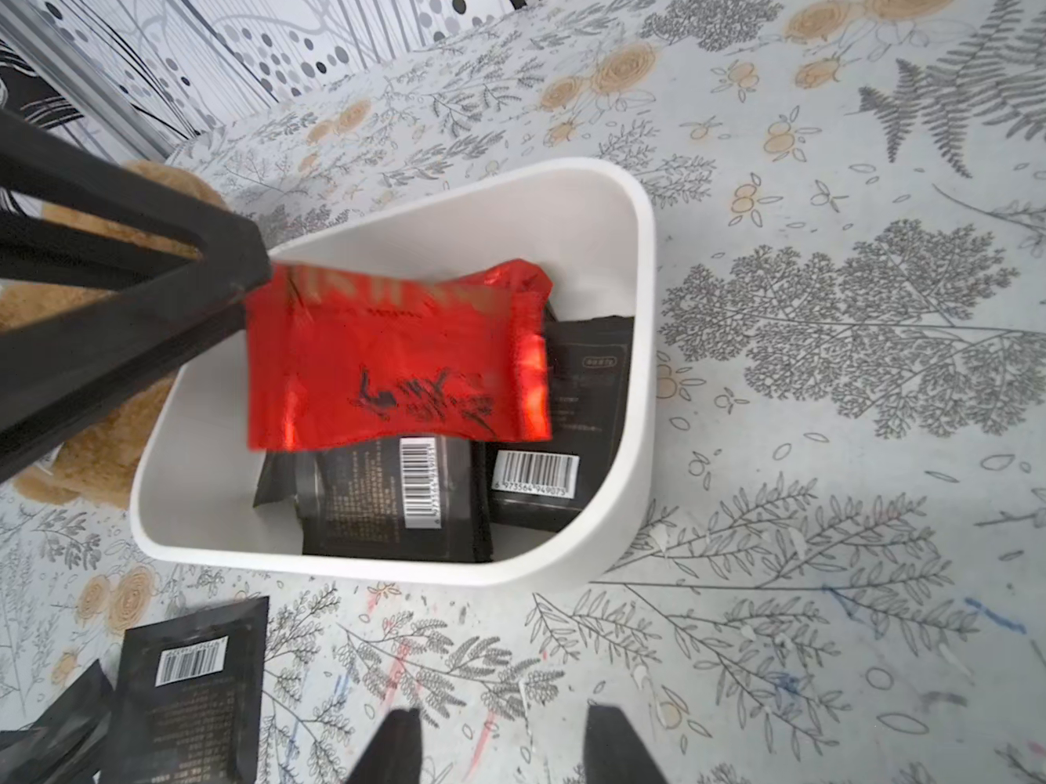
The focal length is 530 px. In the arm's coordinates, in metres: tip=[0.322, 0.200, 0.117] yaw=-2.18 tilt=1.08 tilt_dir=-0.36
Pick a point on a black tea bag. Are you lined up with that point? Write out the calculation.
Black tea bag: at (182, 737)
Going straight down, the gripper lands at: (636, 762)
Gap right in the image: about -0.206 m
Gap up in the image: about 0.011 m
Image right, in the arm's axes = (cos(yaw), sin(yaw)) = (cos(-2.18), sin(-2.18)) = (-0.572, -0.820)
Image up, in the arm's axes = (-sin(yaw), cos(yaw)) = (0.820, -0.572)
Move = gap right * image right + gap up * image up = -0.206 * (-0.572, -0.820) + 0.011 * (0.820, -0.572) = (0.127, 0.163) m
Goal = tip + move = (0.322, 0.200) + (0.127, 0.163) = (0.449, 0.363) m
Distance to move = sqrt(0.127^2 + 0.163^2) = 0.207 m
Lined up (within 0.02 m)? 0.207 >= 0.02, so no
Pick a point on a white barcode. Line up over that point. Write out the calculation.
White barcode: at (533, 472)
Going straight down, the gripper lands at: (636, 762)
Gap right in the image: about -0.021 m
Gap up in the image: about 0.090 m
Image right, in the arm's axes = (cos(yaw), sin(yaw)) = (cos(-2.18), sin(-2.18)) = (-0.572, -0.820)
Image up, in the arm's axes = (-sin(yaw), cos(yaw)) = (0.820, -0.572)
Move = gap right * image right + gap up * image up = -0.021 * (-0.572, -0.820) + 0.090 * (0.820, -0.572) = (0.086, -0.034) m
Goal = tip + move = (0.322, 0.200) + (0.086, -0.034) = (0.408, 0.166) m
Distance to move = sqrt(0.086^2 + (-0.034)^2) = 0.092 m
Lined up already (within 0.02 m)? 0.092 >= 0.02, so no
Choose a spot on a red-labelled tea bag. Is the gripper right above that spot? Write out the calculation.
Red-labelled tea bag: at (376, 355)
Going straight down, the gripper lands at: (636, 762)
Gap right in the image: about -0.051 m
Gap up in the image: about 0.106 m
Image right, in the arm's axes = (cos(yaw), sin(yaw)) = (cos(-2.18), sin(-2.18)) = (-0.572, -0.820)
Image up, in the arm's axes = (-sin(yaw), cos(yaw)) = (0.820, -0.572)
Move = gap right * image right + gap up * image up = -0.051 * (-0.572, -0.820) + 0.106 * (0.820, -0.572) = (0.116, -0.019) m
Goal = tip + move = (0.322, 0.200) + (0.116, -0.019) = (0.438, 0.181) m
Distance to move = sqrt(0.116^2 + (-0.019)^2) = 0.118 m
Lined up (within 0.02 m)? 0.118 >= 0.02, so no
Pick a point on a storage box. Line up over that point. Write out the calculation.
Storage box: at (564, 214)
Going straight down, the gripper lands at: (636, 762)
Gap right in the image: about 0.006 m, ignoring height (the point only appears left of the landing spot because of the viewpoint)
Gap up in the image: about 0.188 m
Image right, in the arm's axes = (cos(yaw), sin(yaw)) = (cos(-2.18), sin(-2.18)) = (-0.572, -0.820)
Image up, in the arm's axes = (-sin(yaw), cos(yaw)) = (0.820, -0.572)
Move = gap right * image right + gap up * image up = 0.006 * (-0.572, -0.820) + 0.188 * (0.820, -0.572) = (0.151, -0.112) m
Goal = tip + move = (0.322, 0.200) + (0.151, -0.112) = (0.473, 0.088) m
Distance to move = sqrt(0.151^2 + (-0.112)^2) = 0.188 m
Lined up already (within 0.02 m)? 0.188 >= 0.02, so no
